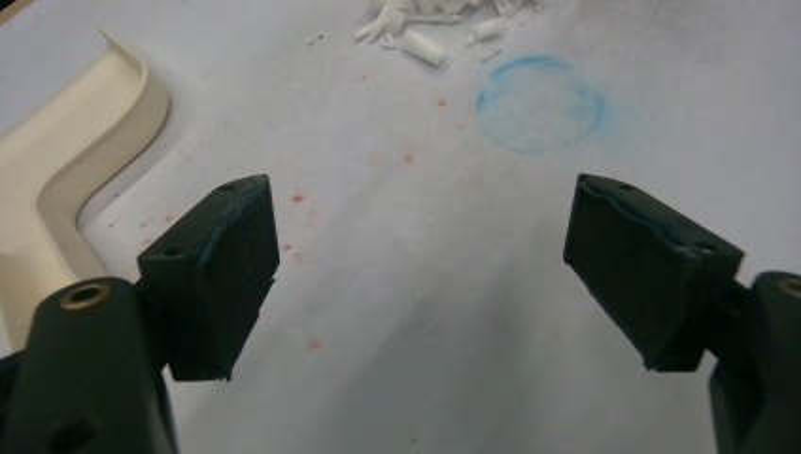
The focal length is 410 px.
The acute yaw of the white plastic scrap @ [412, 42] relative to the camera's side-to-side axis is 51 degrees.
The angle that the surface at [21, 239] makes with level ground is 4 degrees.
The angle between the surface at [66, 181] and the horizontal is 89 degrees.
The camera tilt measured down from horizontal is 58 degrees.
